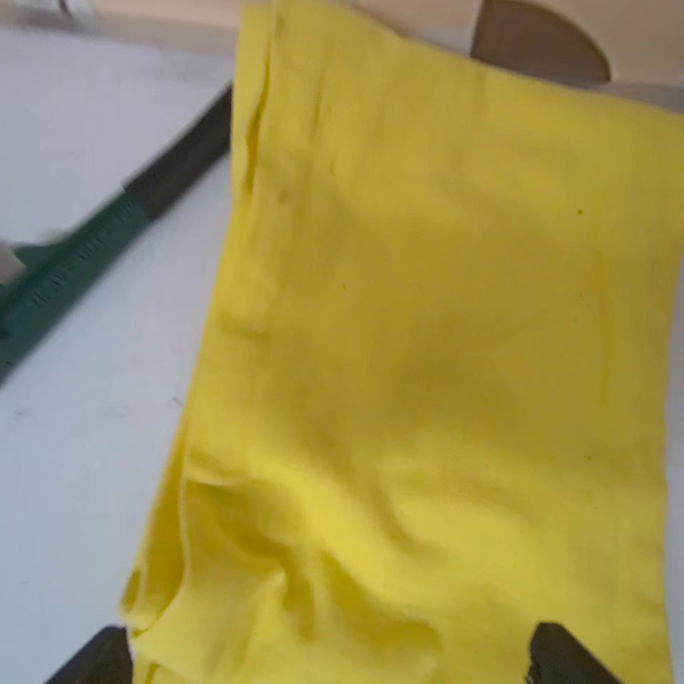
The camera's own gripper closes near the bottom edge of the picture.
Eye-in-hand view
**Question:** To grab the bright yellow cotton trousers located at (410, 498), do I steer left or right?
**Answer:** right

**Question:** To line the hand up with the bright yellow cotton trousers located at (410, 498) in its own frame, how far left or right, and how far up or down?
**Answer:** 1.5 in right and 1.9 in down

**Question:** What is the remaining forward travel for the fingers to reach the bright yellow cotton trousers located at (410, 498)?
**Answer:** around 4.2 in

